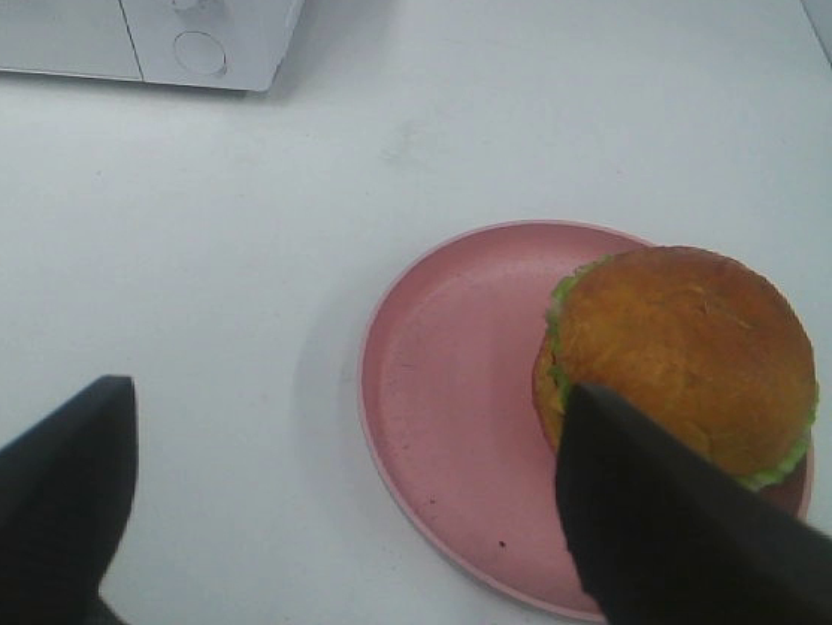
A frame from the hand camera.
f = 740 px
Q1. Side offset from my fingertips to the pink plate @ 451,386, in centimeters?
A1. right 5.0 centimeters

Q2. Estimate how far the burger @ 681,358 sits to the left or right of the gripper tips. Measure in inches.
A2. right 4.4 inches

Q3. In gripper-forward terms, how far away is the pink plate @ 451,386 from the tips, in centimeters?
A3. approx. 23.2 centimeters

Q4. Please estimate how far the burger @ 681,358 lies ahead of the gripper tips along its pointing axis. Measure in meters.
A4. approx. 0.133 meters

